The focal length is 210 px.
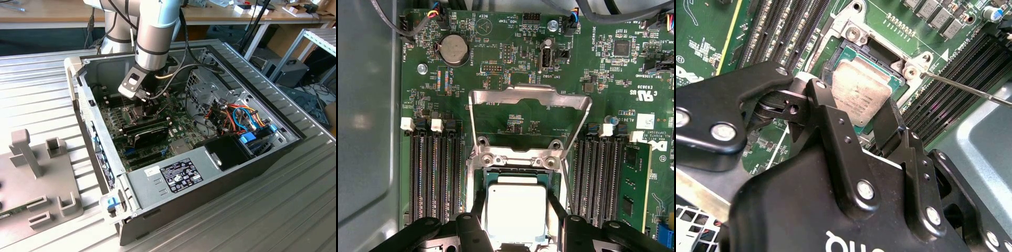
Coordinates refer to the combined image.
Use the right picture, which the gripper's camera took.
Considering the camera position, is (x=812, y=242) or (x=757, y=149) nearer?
(x=812, y=242)

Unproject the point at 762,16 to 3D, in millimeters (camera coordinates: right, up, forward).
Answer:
(-47, 64, 121)

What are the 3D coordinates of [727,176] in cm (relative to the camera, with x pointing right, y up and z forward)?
(-3.5, -1.6, 6.4)

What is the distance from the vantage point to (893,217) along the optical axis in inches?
2.81

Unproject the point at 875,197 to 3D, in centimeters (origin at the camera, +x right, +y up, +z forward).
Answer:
(1.0, -2.3, 6.7)

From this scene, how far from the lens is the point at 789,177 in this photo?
0.065 m

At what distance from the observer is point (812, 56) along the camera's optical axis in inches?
5.47

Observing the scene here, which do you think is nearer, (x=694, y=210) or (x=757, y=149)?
(x=757, y=149)

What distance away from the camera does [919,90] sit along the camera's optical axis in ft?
0.510

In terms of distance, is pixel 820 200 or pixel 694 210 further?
pixel 694 210

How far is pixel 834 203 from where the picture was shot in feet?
0.214

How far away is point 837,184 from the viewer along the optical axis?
0.225 ft

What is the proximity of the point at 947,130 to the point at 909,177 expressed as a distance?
0.108 metres

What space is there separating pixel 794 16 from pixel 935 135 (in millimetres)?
142

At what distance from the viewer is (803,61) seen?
0.141 meters

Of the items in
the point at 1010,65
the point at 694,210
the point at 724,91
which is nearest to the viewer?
the point at 724,91

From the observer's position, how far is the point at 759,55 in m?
0.135

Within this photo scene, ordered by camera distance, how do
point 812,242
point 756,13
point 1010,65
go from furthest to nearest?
point 1010,65, point 756,13, point 812,242

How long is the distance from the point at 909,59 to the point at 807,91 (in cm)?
7.3

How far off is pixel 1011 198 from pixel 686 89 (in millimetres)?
173

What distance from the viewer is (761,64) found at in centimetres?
10.3

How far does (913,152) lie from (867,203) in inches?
2.00

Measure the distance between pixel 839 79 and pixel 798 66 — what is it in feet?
0.098
